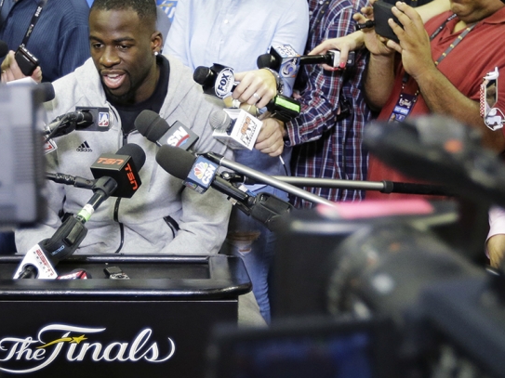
- Guess how far the man in plaid shirt @ (333, 19) is from the lens. Tell me briefly.
- Around 2.5 m.
- Of the point at (2, 164) and the microphone @ (211, 177), which sits deeper in the scene? Tell me briefly.
- The microphone @ (211, 177), by depth.
- I'd like the distance from the camera to the point at (1, 209). Answer in a sentence.
- The camera is 1.3 m from the point at (1, 209).
